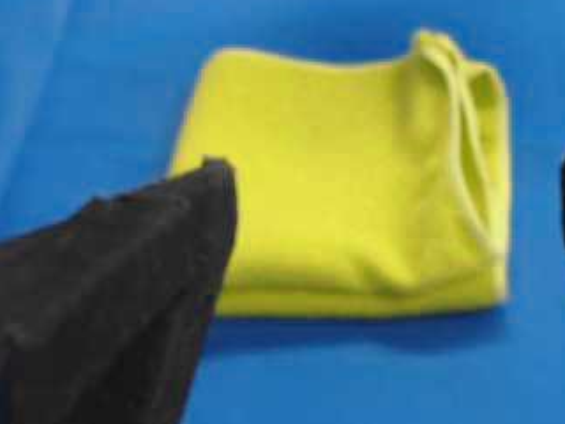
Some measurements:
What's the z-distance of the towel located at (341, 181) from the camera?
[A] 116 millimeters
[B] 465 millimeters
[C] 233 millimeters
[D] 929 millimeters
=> [B]
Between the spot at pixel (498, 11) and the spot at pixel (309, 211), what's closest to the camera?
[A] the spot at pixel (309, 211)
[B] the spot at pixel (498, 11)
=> [A]
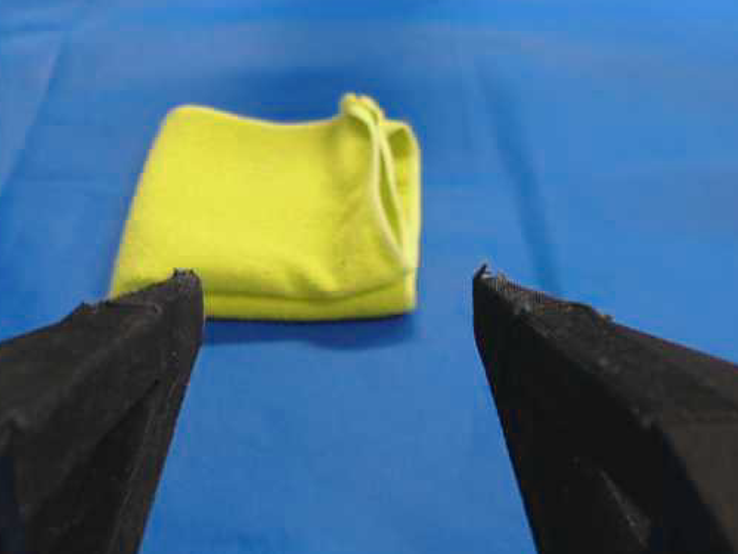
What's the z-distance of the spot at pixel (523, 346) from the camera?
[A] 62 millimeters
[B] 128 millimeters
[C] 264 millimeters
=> [B]
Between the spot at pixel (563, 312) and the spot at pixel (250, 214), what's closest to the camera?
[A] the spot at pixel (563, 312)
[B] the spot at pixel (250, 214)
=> [A]
